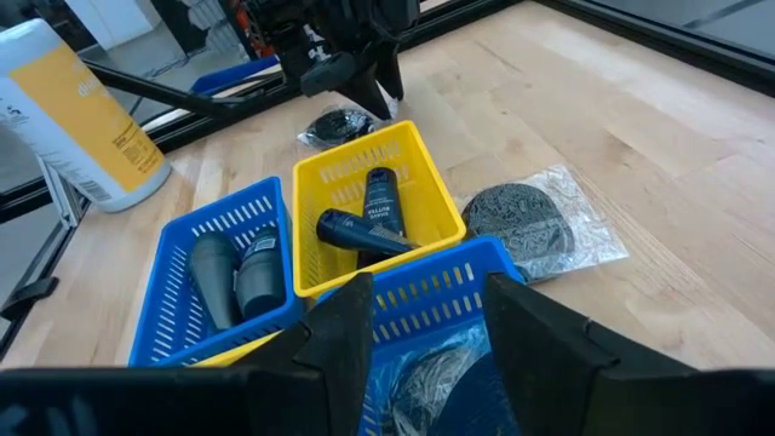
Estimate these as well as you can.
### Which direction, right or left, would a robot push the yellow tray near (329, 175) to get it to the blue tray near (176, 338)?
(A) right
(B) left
B

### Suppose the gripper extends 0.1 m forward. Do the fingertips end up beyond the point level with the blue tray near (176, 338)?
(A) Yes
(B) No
B

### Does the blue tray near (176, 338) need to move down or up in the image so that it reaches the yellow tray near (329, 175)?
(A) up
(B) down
A

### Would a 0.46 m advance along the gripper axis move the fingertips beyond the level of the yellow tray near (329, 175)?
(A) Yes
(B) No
A

